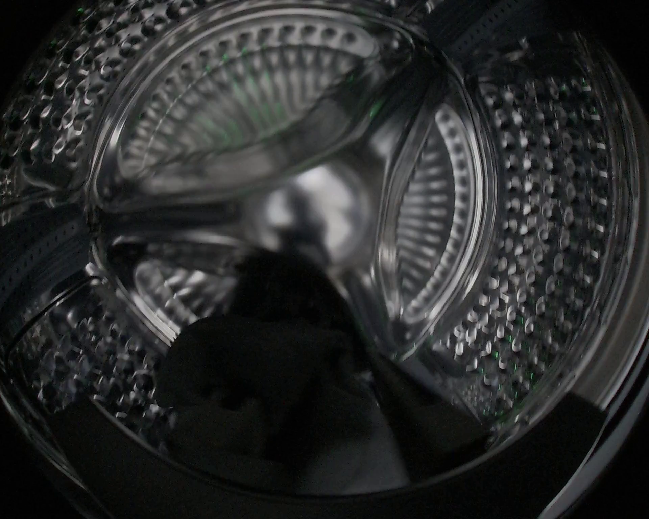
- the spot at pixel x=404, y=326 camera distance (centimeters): 22
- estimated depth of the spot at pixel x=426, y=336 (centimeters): 23
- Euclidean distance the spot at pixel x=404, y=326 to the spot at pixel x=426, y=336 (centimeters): 5
